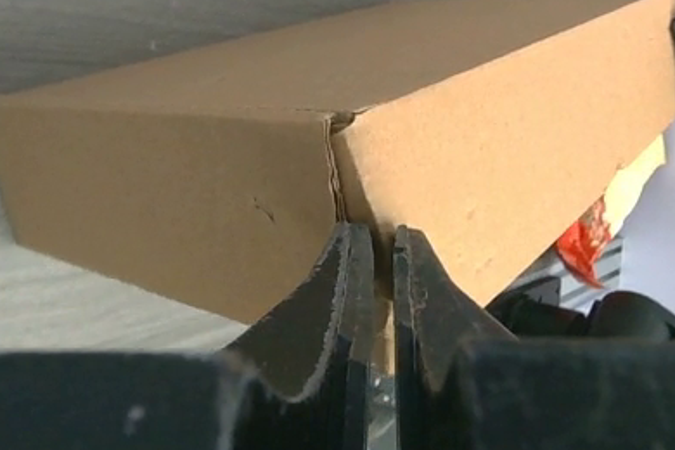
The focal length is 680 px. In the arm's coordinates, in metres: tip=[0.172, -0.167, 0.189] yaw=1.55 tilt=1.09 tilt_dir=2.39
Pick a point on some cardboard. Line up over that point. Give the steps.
Cardboard: at (191, 175)
Going straight down, the gripper lands at: (277, 219)
Offset right in the image ≈ -0.007 m
Offset up in the image ≈ 0.010 m
Image right, in the arm's axes = (cos(yaw), sin(yaw)) = (cos(1.55), sin(1.55)) = (0.021, 1.000)
Image up, in the arm's axes = (-sin(yaw), cos(yaw)) = (-1.000, 0.021)
Move = offset right × image right + offset up × image up = -0.007 × (0.021, 1.000) + 0.010 × (-1.000, 0.021) = (-0.010, -0.007) m
Target = tip + move = (0.172, -0.167) + (-0.010, -0.007) = (0.162, -0.174) m
Length of the move = √((-0.010)² + (-0.007)²) = 0.012 m
Lined up before moving (within 0.02 m)? 0.012 < 0.02, so yes
